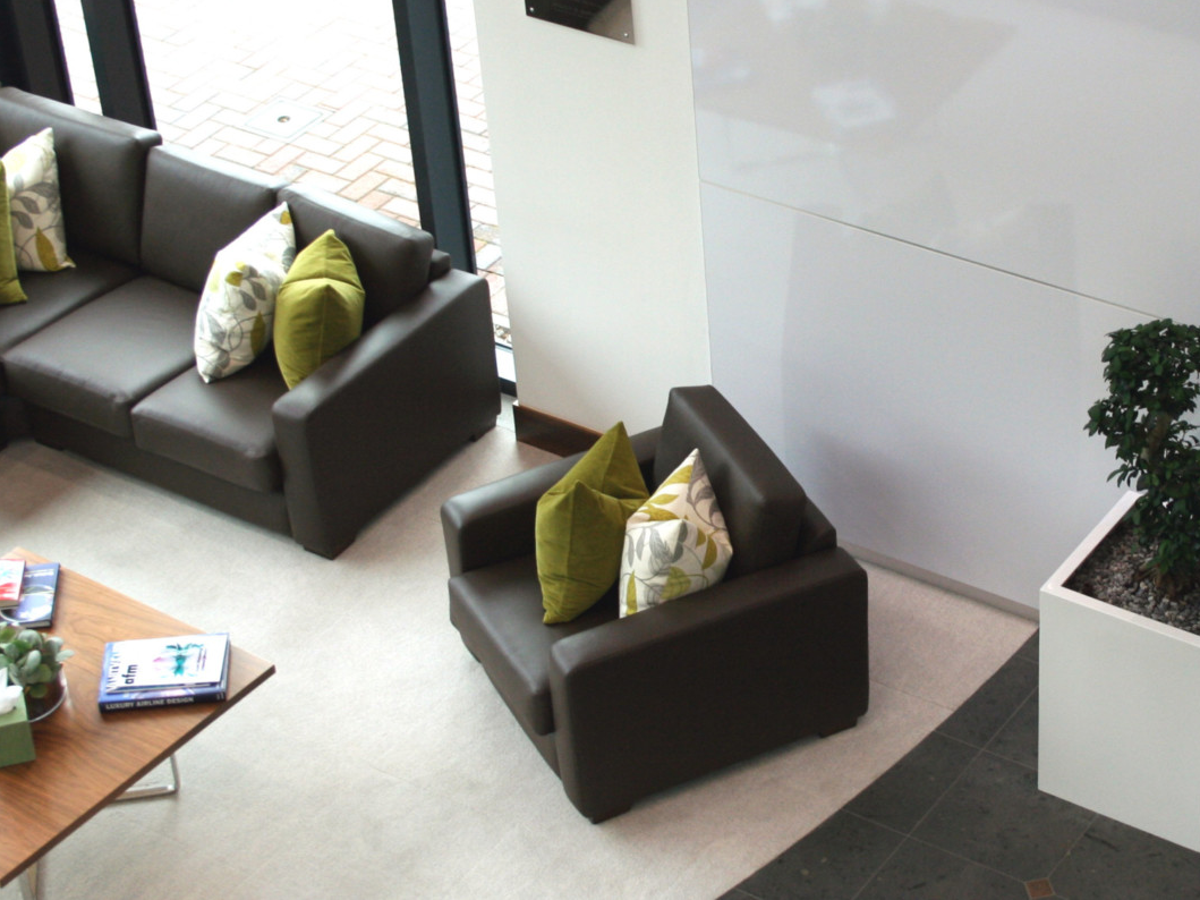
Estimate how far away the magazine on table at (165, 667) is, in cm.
506.2
